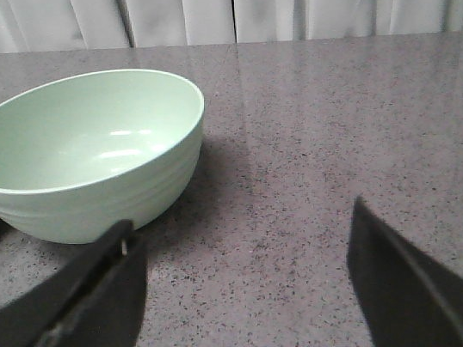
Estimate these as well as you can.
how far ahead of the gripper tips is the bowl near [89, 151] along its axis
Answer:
30.9 cm
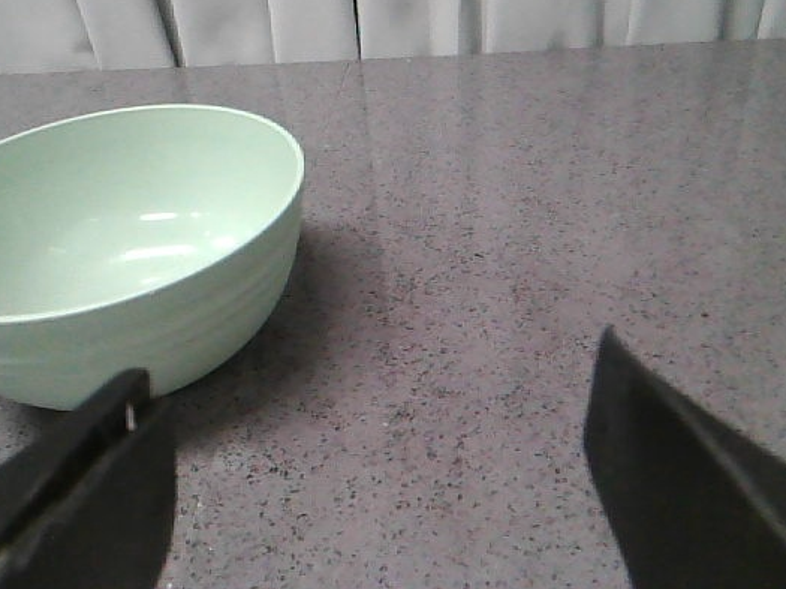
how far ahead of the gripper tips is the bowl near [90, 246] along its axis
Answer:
30.6 cm
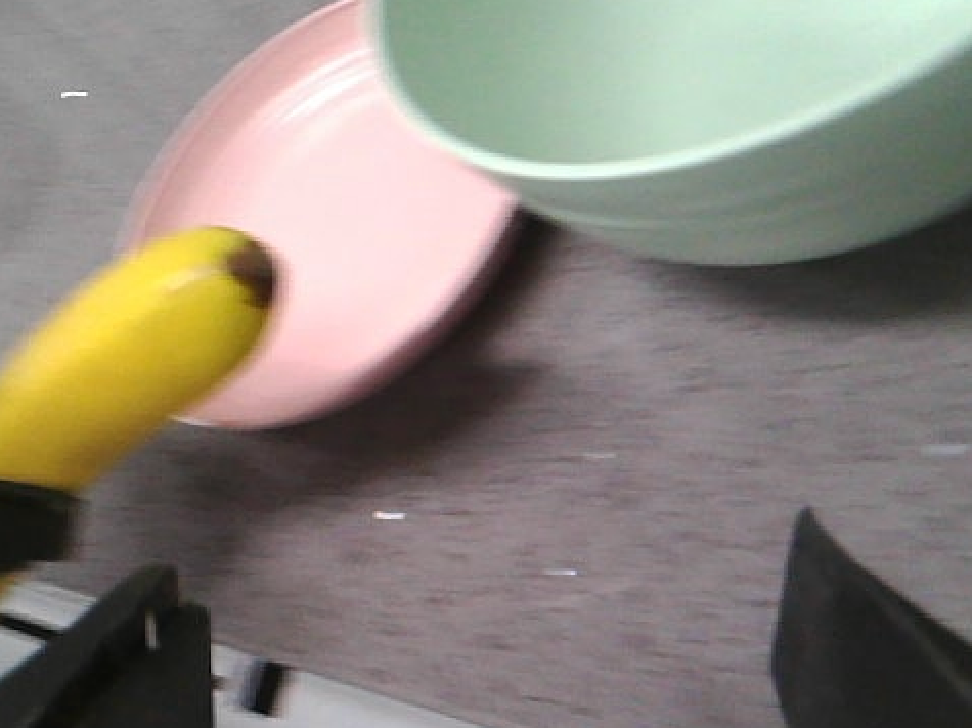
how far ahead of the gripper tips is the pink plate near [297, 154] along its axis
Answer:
33.6 cm
